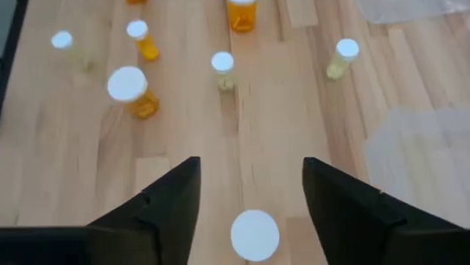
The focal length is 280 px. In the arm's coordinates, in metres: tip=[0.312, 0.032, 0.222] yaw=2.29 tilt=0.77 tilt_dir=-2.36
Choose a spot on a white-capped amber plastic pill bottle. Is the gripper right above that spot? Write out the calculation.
White-capped amber plastic pill bottle: pixel (255, 234)
Where the gripper would land: (252, 211)
Gap right in the picture ≈ 0.002 m
Gap up in the picture ≈ -0.020 m
Picture right, in the arm's axes = (cos(yaw), sin(yaw)) = (cos(2.29), sin(2.29)) = (-0.659, 0.752)
Picture up, in the arm's axes = (-sin(yaw), cos(yaw)) = (-0.752, -0.659)
Move = gap right · picture right + gap up · picture up = 0.002 · (-0.659, 0.752) + (-0.020) · (-0.752, -0.659) = (0.014, 0.015) m
Target = tip + move = (0.312, 0.032) + (0.014, 0.015) = (0.326, 0.047) m
Distance to move = √(0.014² + 0.015²) = 0.021 m
Lined up (within 0.02 m)? 0.021 ≥ 0.02, so no
